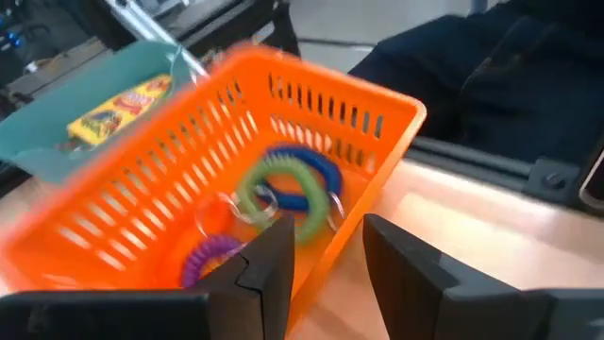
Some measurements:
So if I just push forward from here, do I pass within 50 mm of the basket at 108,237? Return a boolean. false
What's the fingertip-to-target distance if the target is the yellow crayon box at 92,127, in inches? 9.9 in
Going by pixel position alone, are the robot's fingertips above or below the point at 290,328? above
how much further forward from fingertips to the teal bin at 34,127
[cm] 16.4 cm
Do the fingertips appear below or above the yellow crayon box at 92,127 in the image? below
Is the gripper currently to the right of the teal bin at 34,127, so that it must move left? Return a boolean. true
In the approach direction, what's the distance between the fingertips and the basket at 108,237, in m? 0.035 m
